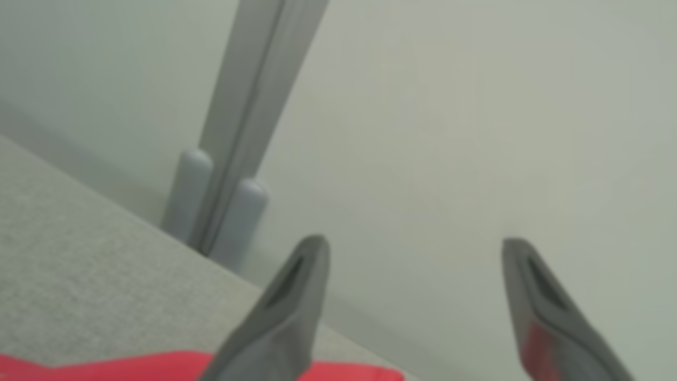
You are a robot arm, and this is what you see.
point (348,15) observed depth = 42.9 cm
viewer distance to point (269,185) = 54.8 cm
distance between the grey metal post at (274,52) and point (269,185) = 15.5 cm
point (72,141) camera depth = 61.0 cm
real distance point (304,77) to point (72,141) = 33.6 cm
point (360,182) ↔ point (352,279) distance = 14.2 cm
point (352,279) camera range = 57.3 cm
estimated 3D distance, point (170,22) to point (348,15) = 19.3 cm
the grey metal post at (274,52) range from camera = 47.2 cm
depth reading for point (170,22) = 49.1 cm
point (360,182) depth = 50.6 cm
